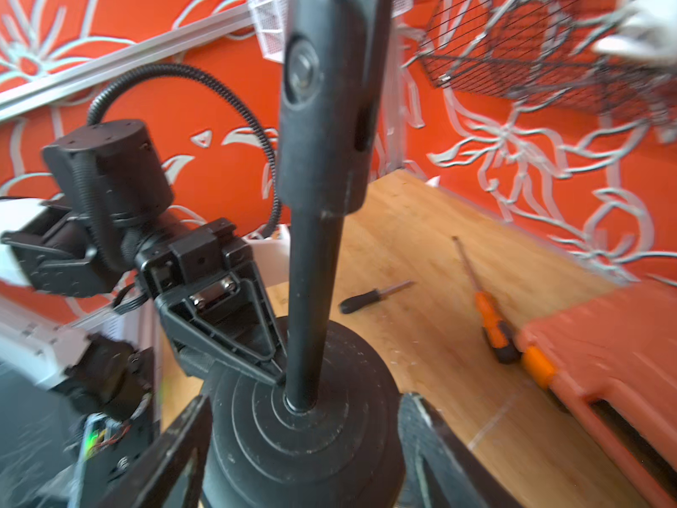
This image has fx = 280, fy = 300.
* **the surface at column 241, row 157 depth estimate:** 25.9 in
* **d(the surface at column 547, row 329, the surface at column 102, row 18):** 31.2 in
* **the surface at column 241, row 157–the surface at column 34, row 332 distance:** 19.0 in
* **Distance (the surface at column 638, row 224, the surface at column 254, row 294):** 22.0 in
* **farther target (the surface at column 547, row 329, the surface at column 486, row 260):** the surface at column 486, row 260
